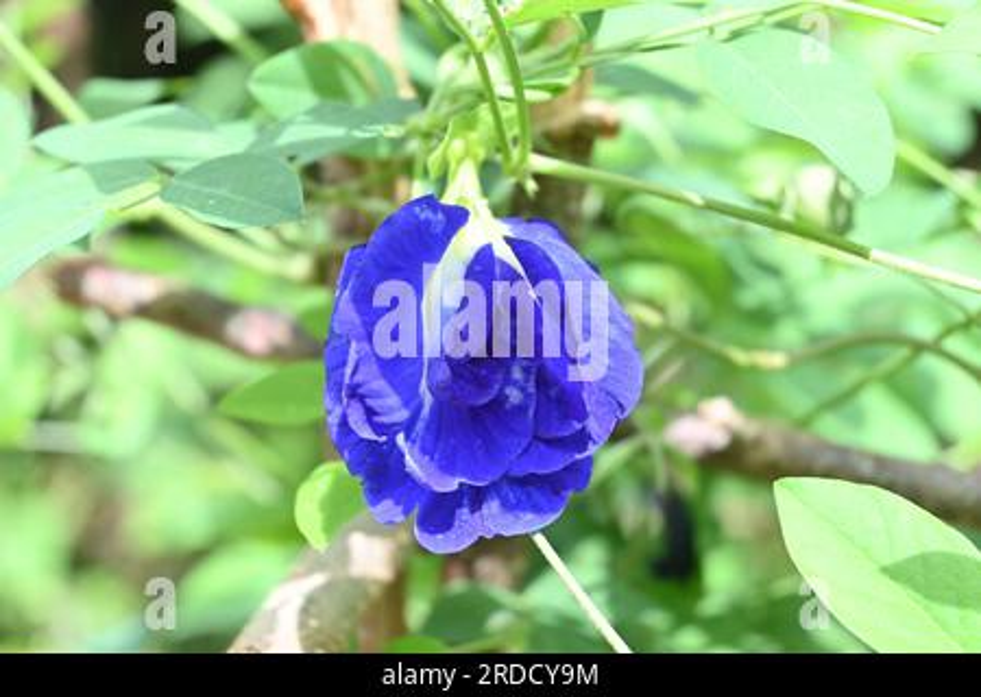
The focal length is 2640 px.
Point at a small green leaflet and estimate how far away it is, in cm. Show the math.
Pixel: (140, 138)
Edge pixels: (35, 140), (245, 142)
Size in pixels = √((245 − 35)² + (142 − 140)²) = 210 px
Real size ≈ 3.2 cm
Distance = focal length × real size / size in pixels = 2640 × 3.2 / 210 = 40.2 cm
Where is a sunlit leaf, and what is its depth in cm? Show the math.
Pixel: (805, 99)
Edge pixels: (707, 42), (894, 157)
Size in pixels = √((894 − 707)² + (157 − 42)²) = 220 px
Real size ≈ 3.1 cm
Distance = focal length × real size / size in pixels = 2640 × 3.1 / 220 = 37.2 cm
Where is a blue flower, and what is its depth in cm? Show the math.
Pixel: (474, 371)
Edge pixels: (461, 210), (487, 536)
Size in pixels = √((487 − 461)² + (536 − 210)²) = 327 px
Real size ≈ 4.5 cm
Distance = focal length × real size / size in pixels = 2640 × 4.5 / 327 = 36.3 cm
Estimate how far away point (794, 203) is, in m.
0.465
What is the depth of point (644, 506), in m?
0.538
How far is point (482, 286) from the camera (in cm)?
36.5
